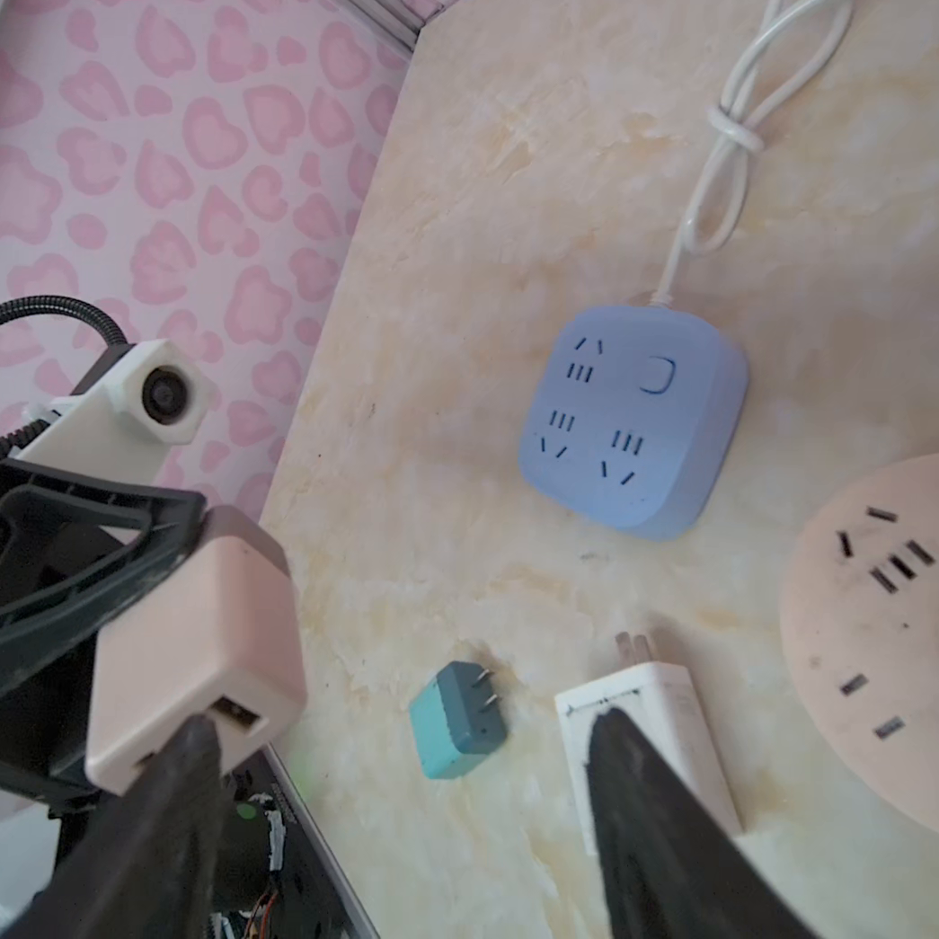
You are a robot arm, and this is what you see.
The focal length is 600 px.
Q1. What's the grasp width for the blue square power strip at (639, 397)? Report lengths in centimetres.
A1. 9.6 cm.

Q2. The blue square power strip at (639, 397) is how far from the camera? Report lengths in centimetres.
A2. 27.9 cm.

